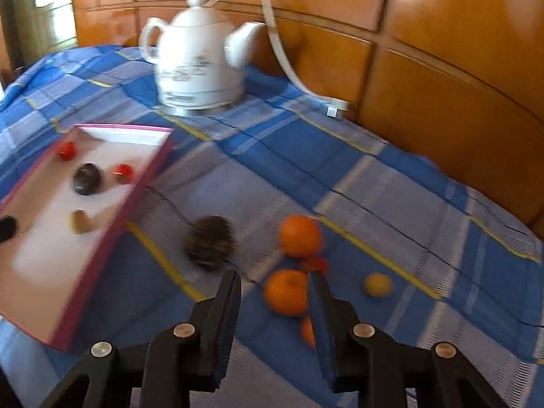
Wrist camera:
In camera depth, does carrying the small yellow fruit seen at <378, 284> to the white kettle take it farther from the lens or closer to the lens? farther
To bring the white kettle to the blue checked cloth seen at <478, 284>, is the motion to the right or to the left in the image? right
Find the blue checked cloth seen at <478, 284> in the image. Is the white pink-rimmed tray seen at <39, 278> to the right or left of it? left
To reach the dark rough fruit seen at <210, 239>, does the blue checked cloth seen at <478, 284> need to go left or right, judging by the image? left
Is the white kettle down or up from the small yellow fruit seen at <378, 284>, going by the image? up
